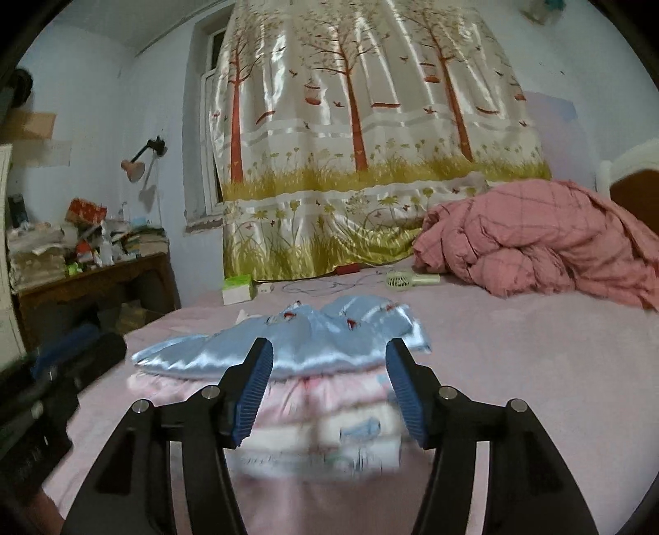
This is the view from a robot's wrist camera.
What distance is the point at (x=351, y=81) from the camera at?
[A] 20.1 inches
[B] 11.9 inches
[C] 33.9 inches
[C] 33.9 inches
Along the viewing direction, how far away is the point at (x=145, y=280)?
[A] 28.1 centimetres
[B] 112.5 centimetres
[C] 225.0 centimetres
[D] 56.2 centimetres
[B] 112.5 centimetres
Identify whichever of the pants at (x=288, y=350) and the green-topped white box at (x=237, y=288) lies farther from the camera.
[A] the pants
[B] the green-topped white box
[B] the green-topped white box
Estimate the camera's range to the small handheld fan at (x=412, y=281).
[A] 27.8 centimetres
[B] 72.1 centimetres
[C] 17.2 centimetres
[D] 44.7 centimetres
[B] 72.1 centimetres
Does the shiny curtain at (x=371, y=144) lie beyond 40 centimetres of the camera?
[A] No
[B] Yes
[B] Yes
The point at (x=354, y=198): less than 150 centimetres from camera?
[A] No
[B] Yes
[B] Yes
